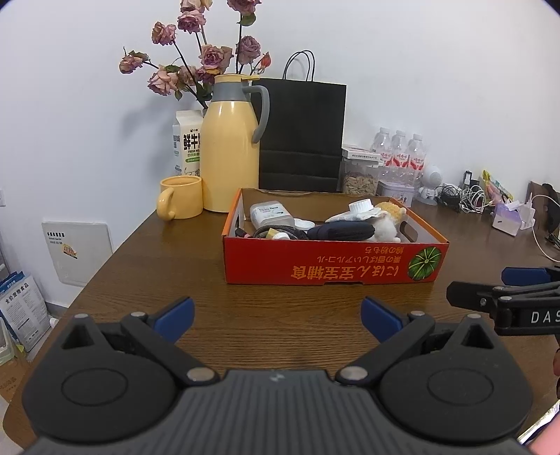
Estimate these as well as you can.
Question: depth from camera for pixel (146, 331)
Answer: Around 7.8 cm.

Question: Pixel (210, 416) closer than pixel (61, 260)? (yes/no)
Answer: Yes.

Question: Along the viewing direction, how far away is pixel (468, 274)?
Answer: I'd estimate 38.4 cm.

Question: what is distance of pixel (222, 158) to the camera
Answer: Looks like 53.2 cm.

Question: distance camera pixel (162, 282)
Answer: Roughly 33.5 cm.

